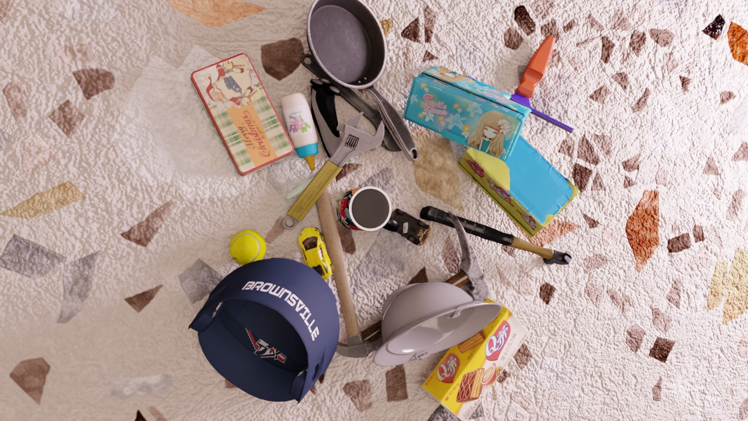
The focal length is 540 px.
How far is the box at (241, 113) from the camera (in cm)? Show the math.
Edge pixels: (216, 62), (268, 164)
Actual size across the view ≈ 21.0 cm
Apparent size = sqrt((268 - 216)^2 + (164 - 62)^2) = 114 px
Depth = focal length * actual size / apparent size = 540 * 21.0 / 114 = 99.5 cm
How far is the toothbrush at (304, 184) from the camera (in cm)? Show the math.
Edge pixels: (285, 197), (353, 157)
Actual size across the view ≈ 15.1 cm
Apparent size = sqrt((353 - 285)^2 + (197 - 157)^2) = 79 px
Depth = focal length * actual size / apparent size = 540 * 15.1 / 79 = 103.2 cm
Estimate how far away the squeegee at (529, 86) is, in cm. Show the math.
Edge pixels: (550, 34), (570, 132)
Actual size across the view ≈ 21.5 cm
Apparent size = sqrt((570 - 550)^2 + (132 - 34)^2) = 100 px
Depth = focal length * actual size / apparent size = 540 * 21.5 / 100 = 116.1 cm
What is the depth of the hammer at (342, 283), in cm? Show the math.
Edge pixels: (327, 190), (351, 357)
Actual size across the view ≈ 32.2 cm
Apparent size = sqrt((351 - 327)^2 + (357 - 190)^2) = 169 px
Depth = focal length * actual size / apparent size = 540 * 32.2 / 169 = 102.9 cm
